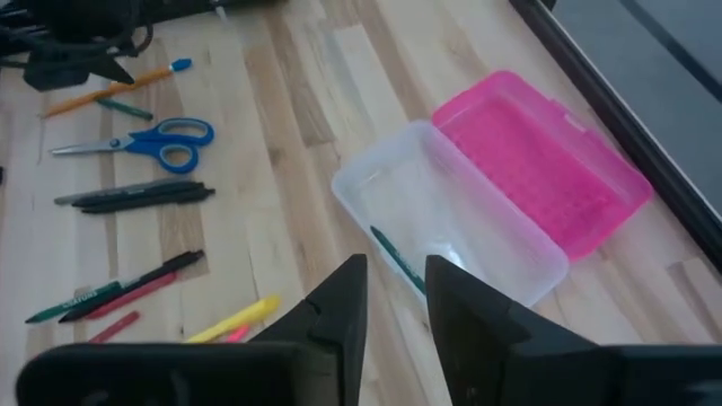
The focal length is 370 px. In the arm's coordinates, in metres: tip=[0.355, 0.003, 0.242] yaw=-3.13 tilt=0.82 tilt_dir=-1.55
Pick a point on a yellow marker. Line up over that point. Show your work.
Yellow marker: at (256, 311)
Where the gripper would land: (374, 348)
Error right in the image ≈ -0.112 m
Error up in the image ≈ 0.032 m
Image right, in the arm's axes = (cos(yaw), sin(yaw)) = (cos(-3.13), sin(-3.13)) = (-1.000, -0.012)
Image up, in the arm's axes = (-sin(yaw), cos(yaw)) = (0.012, -1.000)
Move = error right * image right + error up * image up = -0.112 * (-1.000, -0.012) + 0.032 * (0.012, -1.000) = (0.112, -0.031) m
New position = tip + move = (0.355, 0.003) + (0.112, -0.031) = (0.467, -0.028) m
Distance to move = sqrt(0.112^2 + (-0.031)^2) = 0.116 m
Lined up to begin with (within 0.02 m)? 0.116 >= 0.02, so no
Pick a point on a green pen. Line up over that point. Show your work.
Green pen: at (385, 244)
Where the gripper would land: (374, 348)
Error right in the image ≈ 0.012 m
Error up in the image ≈ 0.101 m
Image right, in the arm's axes = (cos(yaw), sin(yaw)) = (cos(-3.13), sin(-3.13)) = (-1.000, -0.012)
Image up, in the arm's axes = (-sin(yaw), cos(yaw)) = (0.012, -1.000)
Move = error right * image right + error up * image up = 0.012 * (-1.000, -0.012) + 0.101 * (0.012, -1.000) = (-0.011, -0.101) m
New position = tip + move = (0.355, 0.003) + (-0.011, -0.101) = (0.344, -0.098) m
Distance to move = sqrt((-0.011)^2 + (-0.101)^2) = 0.102 m
Lined up to begin with (within 0.02 m)? 0.102 >= 0.02, so no
